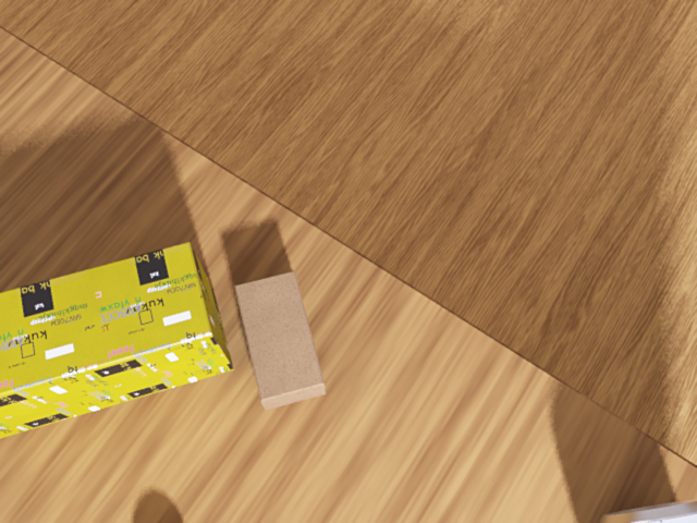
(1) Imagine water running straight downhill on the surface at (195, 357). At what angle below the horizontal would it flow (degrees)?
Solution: 90
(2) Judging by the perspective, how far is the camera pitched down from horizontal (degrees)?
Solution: 69
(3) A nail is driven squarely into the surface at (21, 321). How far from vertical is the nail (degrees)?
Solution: 0
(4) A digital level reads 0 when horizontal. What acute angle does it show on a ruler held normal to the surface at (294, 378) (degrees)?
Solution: 90
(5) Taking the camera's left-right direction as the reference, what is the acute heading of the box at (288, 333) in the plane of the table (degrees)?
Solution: 75
